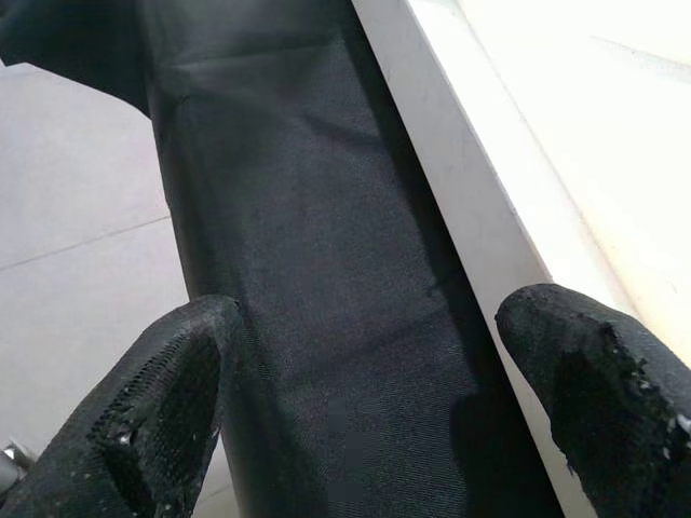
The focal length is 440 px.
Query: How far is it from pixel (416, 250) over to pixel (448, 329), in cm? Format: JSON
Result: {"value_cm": 3}
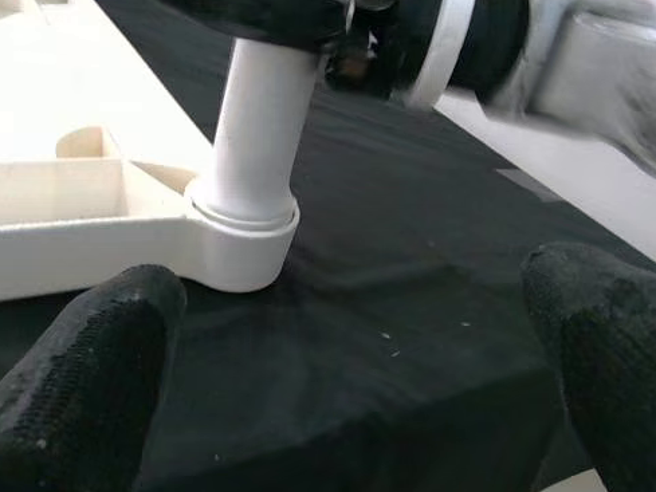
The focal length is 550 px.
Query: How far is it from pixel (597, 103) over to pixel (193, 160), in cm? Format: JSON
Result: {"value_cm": 19}
